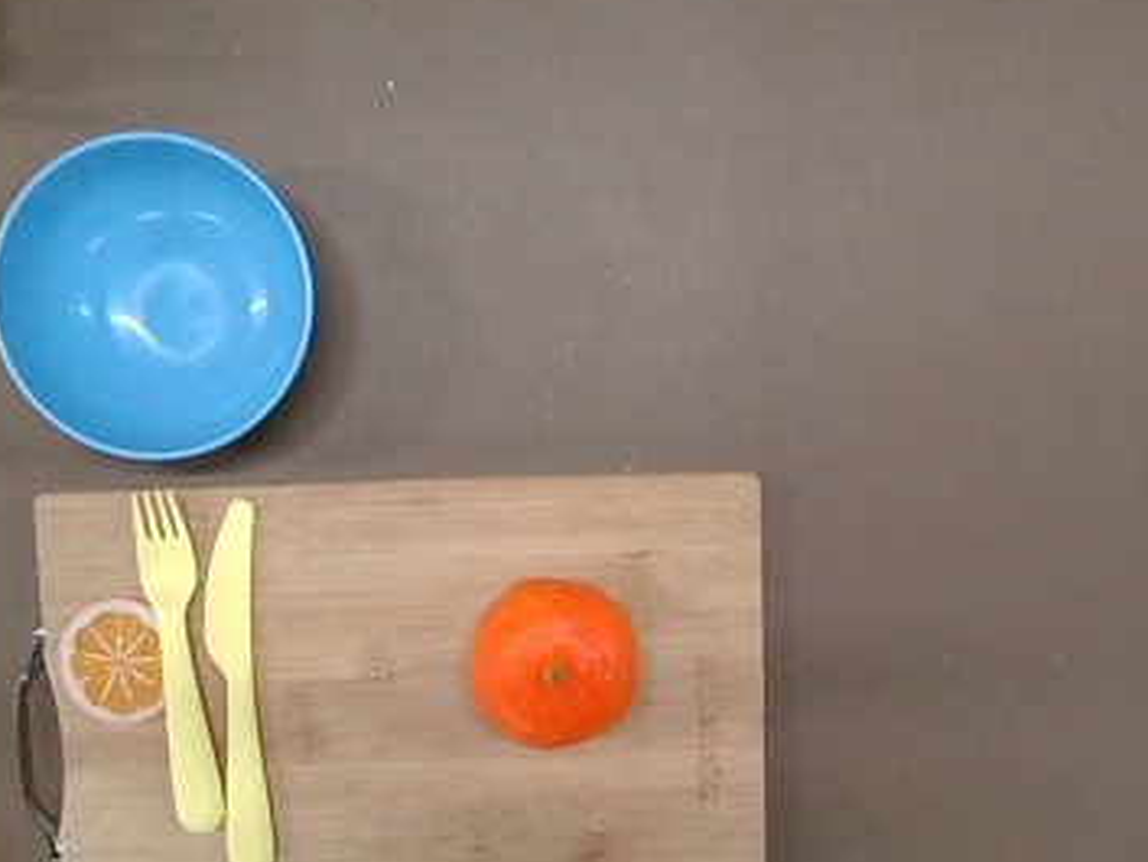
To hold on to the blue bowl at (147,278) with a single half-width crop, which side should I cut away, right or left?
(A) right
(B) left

A

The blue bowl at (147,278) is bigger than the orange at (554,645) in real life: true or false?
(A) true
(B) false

A

